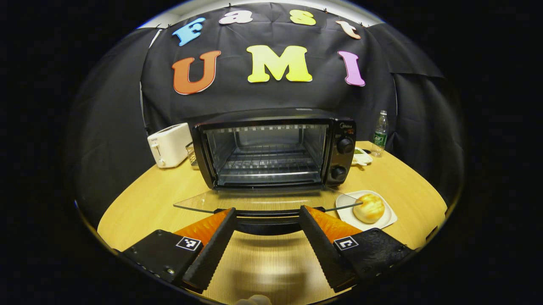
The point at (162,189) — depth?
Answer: Approx. 31 cm
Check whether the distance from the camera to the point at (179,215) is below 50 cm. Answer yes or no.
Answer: Yes
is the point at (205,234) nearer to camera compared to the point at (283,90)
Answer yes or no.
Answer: Yes
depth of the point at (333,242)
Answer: Approx. 7 cm
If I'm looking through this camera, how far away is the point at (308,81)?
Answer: Approx. 56 cm
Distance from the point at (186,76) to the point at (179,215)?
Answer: Approx. 73 cm
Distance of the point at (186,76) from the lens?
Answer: Approx. 50 cm
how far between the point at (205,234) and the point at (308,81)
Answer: Approx. 72 cm
